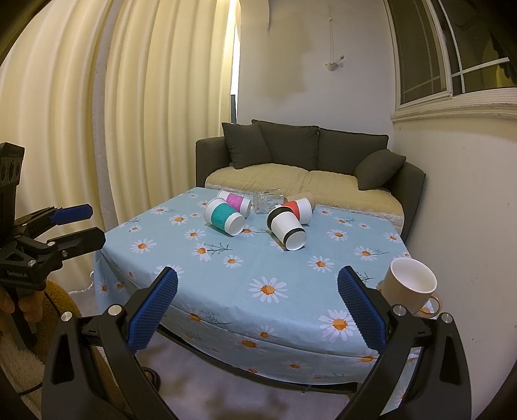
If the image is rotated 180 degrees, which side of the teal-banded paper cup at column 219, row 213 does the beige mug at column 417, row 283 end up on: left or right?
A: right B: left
B

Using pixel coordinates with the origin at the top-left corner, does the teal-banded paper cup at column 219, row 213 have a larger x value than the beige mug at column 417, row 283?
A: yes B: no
B

